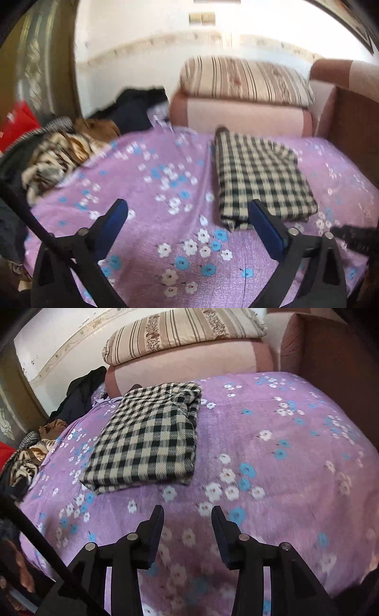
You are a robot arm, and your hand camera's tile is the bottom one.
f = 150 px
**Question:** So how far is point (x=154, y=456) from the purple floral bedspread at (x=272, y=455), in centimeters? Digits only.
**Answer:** 18.6

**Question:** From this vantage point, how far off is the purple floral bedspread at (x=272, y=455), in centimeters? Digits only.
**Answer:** 20.5

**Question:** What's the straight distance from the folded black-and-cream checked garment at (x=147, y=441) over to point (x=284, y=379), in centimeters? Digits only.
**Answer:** 54.7

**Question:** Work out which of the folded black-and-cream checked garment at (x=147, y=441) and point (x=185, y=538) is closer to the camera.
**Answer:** point (x=185, y=538)

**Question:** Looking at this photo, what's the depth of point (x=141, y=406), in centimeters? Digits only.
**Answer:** 29.0

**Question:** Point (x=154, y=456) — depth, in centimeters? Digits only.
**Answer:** 20.5

